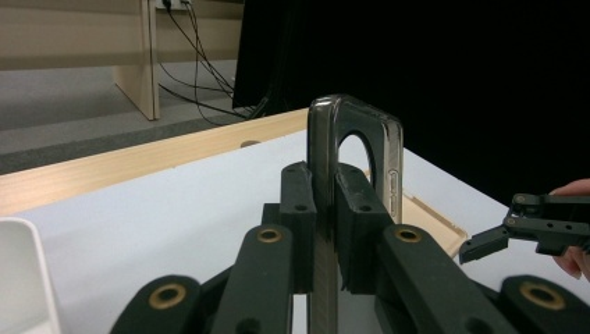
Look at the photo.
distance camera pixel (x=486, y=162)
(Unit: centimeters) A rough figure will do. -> Estimated at 94 centimeters.
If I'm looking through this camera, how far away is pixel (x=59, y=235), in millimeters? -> Its depth is about 287 millimeters.
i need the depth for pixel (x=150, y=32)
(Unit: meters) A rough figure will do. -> Roughly 1.40 meters from the viewpoint.
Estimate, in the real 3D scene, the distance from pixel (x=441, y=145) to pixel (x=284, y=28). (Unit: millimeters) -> ~822 millimeters
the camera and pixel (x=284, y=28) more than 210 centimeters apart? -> no
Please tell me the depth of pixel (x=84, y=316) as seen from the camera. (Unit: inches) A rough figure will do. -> I'd estimate 9 inches.
